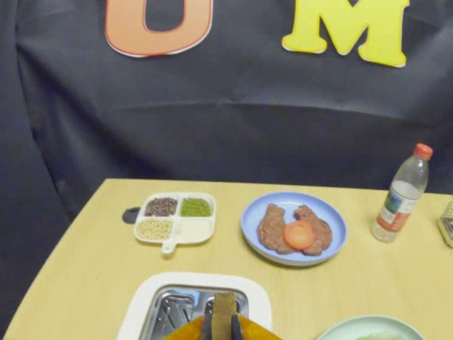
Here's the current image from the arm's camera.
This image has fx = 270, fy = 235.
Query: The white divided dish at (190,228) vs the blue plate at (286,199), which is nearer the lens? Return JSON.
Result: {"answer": "white divided dish"}
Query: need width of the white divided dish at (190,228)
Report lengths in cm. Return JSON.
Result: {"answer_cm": 15.5}
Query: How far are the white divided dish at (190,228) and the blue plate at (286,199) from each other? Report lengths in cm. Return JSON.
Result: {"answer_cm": 21.9}
